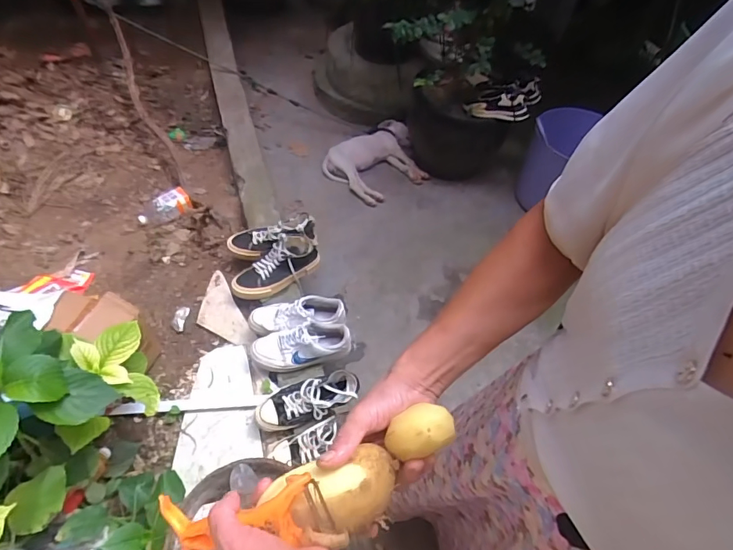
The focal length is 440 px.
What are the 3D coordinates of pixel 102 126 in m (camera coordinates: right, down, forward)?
(-0.986, -0.554, 1.657)

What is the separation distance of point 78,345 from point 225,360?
0.398 metres

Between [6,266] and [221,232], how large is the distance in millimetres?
641

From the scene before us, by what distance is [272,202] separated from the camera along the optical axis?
1.513 meters

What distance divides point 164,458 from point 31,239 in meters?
0.867

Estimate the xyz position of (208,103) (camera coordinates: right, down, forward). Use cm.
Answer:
(-66.7, -72.4, 188.1)

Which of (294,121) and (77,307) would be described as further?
(294,121)

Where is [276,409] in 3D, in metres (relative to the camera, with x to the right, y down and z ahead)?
(-0.221, 0.329, 1.091)

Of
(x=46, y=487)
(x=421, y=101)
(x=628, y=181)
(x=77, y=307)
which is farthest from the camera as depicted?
(x=421, y=101)

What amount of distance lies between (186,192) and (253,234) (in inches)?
14.72

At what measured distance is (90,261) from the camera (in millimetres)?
1407

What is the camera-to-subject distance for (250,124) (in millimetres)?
1687

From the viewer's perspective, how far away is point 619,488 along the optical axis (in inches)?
10.73

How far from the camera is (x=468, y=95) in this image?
6.019 ft

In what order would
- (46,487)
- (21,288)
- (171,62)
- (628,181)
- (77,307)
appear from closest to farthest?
1. (628,181)
2. (46,487)
3. (77,307)
4. (21,288)
5. (171,62)

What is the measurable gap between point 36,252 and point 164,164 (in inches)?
20.29

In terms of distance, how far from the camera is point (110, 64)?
6.105 feet

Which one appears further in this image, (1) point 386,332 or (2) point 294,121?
(2) point 294,121

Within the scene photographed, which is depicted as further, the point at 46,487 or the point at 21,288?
the point at 21,288

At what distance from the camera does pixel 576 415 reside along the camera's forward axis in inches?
12.56

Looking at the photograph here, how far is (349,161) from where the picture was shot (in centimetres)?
190.5

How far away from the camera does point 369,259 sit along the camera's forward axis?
1666 mm

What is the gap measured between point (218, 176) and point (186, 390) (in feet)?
2.773
